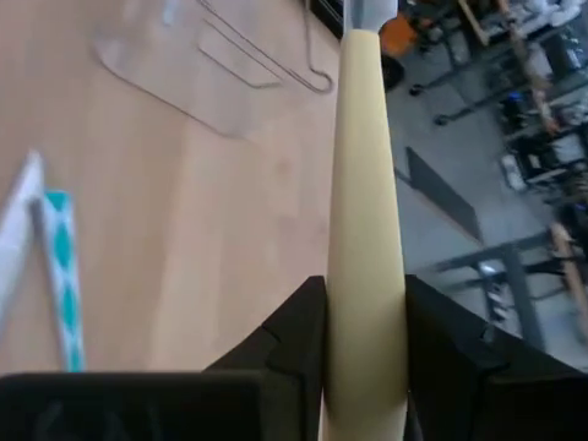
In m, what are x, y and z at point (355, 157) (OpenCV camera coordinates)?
(0.016, -0.016, 0.101)

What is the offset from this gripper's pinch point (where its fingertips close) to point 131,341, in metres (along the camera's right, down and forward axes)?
(-0.118, 0.056, 0.142)

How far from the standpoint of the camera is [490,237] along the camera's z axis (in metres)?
3.73

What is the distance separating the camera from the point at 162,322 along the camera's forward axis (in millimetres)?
268

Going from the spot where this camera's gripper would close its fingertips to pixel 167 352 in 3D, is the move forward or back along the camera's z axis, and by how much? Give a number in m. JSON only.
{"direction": "forward", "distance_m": 0.156}

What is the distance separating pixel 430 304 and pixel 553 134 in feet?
15.20

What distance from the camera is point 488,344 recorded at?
0.210 ft

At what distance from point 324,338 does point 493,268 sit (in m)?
2.81

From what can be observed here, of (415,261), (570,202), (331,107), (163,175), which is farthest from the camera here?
(570,202)

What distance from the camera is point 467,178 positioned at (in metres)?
3.82

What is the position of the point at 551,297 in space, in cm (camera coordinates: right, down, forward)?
(184.6, 54.8, 269.2)

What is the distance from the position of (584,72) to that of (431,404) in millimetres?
4558

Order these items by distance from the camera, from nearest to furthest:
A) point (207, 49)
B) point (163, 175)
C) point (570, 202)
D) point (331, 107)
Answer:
point (163, 175) < point (207, 49) < point (331, 107) < point (570, 202)

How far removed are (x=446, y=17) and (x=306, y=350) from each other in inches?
138.78

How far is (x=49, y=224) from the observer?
23.1cm

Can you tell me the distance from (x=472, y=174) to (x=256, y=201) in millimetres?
4107

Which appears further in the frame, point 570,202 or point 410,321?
point 570,202

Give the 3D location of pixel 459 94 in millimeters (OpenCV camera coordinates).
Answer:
(1669, -1261, 3860)

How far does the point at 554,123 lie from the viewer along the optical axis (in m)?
3.74

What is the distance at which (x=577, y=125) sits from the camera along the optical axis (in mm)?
3650

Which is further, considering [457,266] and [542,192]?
[542,192]

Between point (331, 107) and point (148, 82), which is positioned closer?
point (148, 82)

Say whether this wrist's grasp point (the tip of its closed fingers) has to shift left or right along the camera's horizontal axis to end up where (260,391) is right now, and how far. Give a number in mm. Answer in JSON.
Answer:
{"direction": "left", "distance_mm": 21}

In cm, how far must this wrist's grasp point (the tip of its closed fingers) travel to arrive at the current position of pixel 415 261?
249.4

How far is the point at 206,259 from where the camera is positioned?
0.31 metres

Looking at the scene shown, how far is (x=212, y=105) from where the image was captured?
36.9cm

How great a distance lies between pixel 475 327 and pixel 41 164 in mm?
259
